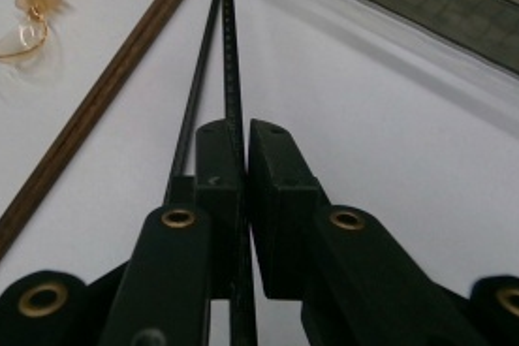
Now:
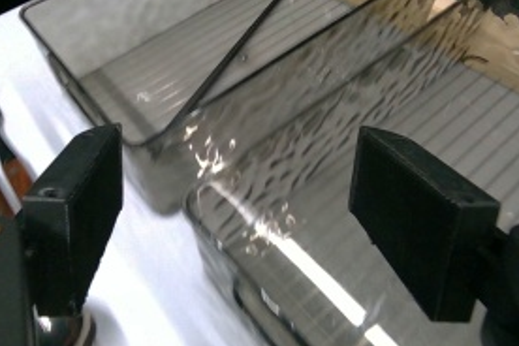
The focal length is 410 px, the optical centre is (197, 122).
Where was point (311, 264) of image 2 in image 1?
out of view
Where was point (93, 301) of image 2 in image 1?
out of view
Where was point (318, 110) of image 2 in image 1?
out of view
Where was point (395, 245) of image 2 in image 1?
on the gripper
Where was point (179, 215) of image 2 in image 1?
out of view
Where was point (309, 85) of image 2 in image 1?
out of view
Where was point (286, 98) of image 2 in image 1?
out of view
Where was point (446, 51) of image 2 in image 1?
out of view
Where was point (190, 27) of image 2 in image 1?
out of view
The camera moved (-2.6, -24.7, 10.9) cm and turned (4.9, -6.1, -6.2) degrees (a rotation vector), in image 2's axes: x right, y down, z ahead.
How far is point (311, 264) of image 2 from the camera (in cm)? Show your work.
Same point in image 1: out of view, so can't triangulate
Estimated depth ~ 22.0 cm
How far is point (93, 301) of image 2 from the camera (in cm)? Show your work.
Same point in image 1: out of view, so can't triangulate
Estimated depth ~ 22.2 cm
